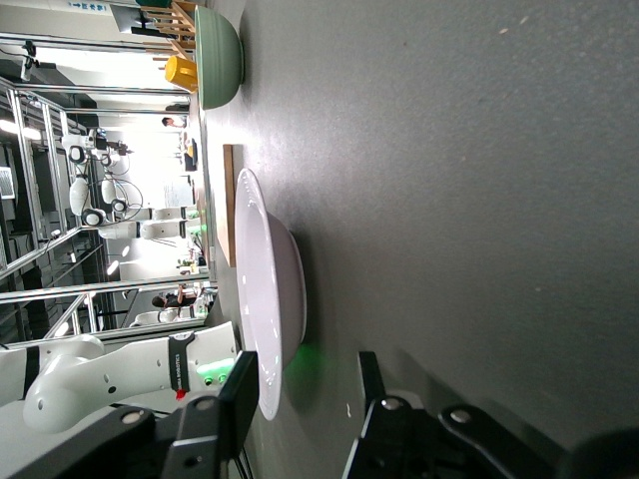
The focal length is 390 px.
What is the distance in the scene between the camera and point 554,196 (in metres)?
0.10

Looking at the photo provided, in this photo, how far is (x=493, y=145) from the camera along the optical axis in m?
0.11

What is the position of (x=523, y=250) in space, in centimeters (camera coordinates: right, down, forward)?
(5.6, 0.3, 10.6)

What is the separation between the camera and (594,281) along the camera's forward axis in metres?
0.09

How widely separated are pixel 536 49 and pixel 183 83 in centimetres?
100.9

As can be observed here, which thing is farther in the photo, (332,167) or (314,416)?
(314,416)

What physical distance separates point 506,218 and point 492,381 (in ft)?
0.17

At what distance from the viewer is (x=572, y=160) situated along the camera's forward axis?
91 millimetres

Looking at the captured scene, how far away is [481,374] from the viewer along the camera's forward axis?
4.92 inches

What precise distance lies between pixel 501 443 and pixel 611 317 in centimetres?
4.0

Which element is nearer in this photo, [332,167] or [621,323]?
[621,323]

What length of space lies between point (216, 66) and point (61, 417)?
2.150 ft

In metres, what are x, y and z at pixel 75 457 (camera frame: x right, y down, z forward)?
(-0.062, 0.054, 0.095)

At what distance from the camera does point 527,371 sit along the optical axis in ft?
0.35

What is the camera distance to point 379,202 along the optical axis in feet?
0.60

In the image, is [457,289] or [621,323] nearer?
[621,323]

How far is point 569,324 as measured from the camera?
0.309ft

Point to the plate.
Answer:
[269,308]
